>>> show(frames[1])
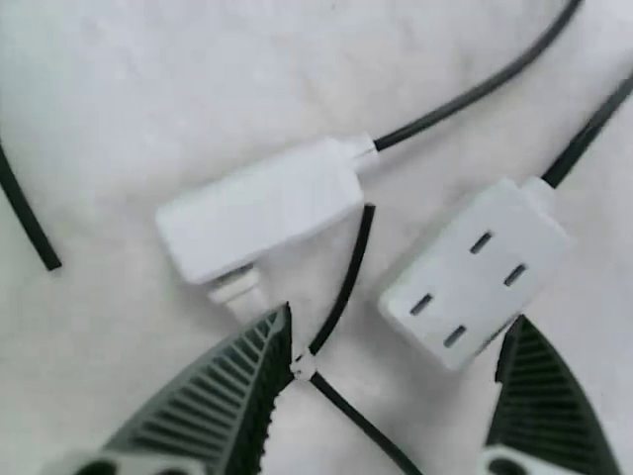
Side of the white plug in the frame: right.
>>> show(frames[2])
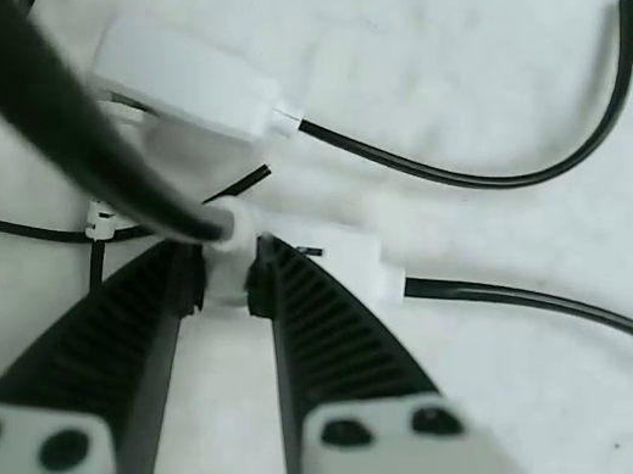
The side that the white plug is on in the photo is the left.
